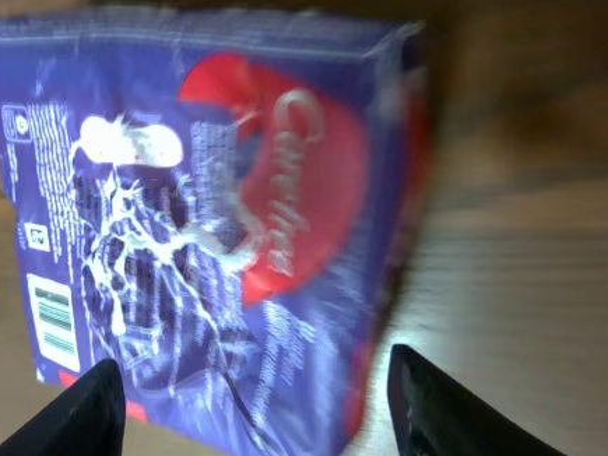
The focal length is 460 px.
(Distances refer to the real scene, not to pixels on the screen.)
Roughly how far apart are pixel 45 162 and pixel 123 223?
0.039m

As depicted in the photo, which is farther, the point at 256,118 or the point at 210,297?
the point at 210,297

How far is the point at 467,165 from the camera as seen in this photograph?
0.139 meters

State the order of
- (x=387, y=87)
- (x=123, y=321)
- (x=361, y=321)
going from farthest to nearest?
(x=123, y=321) → (x=361, y=321) → (x=387, y=87)

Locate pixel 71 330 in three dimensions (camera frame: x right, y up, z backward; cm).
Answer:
(-9.4, -4.2, -17.2)

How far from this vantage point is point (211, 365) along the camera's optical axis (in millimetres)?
149

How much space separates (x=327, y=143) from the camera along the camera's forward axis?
112 millimetres

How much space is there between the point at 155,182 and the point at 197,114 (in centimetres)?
2.7

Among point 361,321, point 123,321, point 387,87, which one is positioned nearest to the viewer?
point 387,87

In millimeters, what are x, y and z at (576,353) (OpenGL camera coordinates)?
(81, -38, -148)

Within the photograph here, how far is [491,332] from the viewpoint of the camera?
154 mm

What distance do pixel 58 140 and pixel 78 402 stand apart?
4.07 inches

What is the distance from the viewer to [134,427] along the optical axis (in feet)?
0.767

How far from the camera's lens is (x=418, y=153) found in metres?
0.141

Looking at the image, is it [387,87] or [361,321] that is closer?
[387,87]

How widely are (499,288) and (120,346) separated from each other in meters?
0.131

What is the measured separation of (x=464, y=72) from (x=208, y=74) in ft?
0.229

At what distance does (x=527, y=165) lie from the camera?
0.134 metres

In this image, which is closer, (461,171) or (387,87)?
(387,87)

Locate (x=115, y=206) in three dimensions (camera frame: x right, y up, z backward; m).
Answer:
(-0.062, 0.007, -0.142)

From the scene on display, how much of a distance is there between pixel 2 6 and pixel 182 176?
0.122m

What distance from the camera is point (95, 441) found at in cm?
7.6

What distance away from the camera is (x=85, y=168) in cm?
14.2
